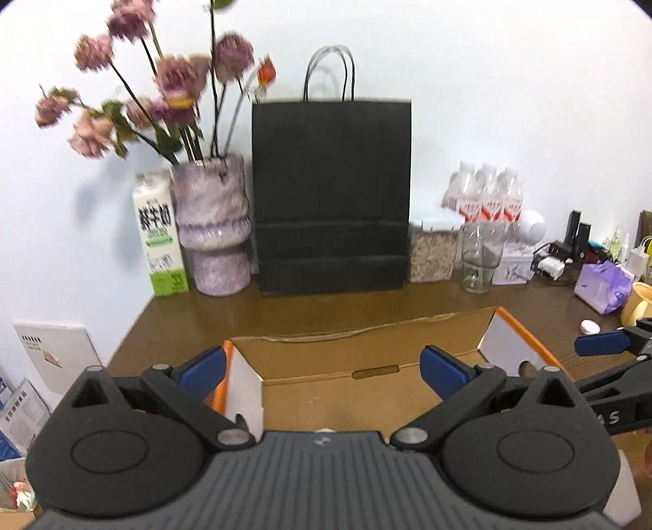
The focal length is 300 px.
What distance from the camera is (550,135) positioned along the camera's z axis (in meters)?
0.534

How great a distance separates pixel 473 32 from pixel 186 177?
64.2cm

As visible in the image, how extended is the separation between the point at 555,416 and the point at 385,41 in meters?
0.622

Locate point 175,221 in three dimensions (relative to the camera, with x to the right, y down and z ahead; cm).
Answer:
(-26.1, -9.0, 48.7)

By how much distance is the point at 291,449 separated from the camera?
0.181 feet

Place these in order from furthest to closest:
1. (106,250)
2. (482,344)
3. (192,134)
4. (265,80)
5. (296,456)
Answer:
(106,250), (192,134), (482,344), (265,80), (296,456)

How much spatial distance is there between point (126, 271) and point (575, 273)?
1.088m

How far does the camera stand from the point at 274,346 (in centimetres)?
31.4

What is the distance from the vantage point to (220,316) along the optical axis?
1.543 ft

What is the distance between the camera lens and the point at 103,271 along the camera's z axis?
60.2 centimetres

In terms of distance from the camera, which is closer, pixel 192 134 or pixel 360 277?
pixel 192 134

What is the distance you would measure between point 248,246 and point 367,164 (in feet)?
0.853

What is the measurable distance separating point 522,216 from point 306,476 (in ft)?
2.385

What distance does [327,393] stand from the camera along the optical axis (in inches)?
12.63

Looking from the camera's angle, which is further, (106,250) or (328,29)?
(106,250)

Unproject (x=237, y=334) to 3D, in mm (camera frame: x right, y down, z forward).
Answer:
(-126, 91, 429)

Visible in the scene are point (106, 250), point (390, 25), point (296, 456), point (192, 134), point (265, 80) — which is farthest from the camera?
point (106, 250)

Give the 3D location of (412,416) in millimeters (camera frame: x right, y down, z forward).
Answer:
(94, 151, 285)

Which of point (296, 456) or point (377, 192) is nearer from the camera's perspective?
point (296, 456)

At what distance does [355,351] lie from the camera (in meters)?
0.332

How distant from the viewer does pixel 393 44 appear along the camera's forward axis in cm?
45.1

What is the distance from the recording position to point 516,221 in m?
0.571

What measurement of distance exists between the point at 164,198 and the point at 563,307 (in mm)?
759
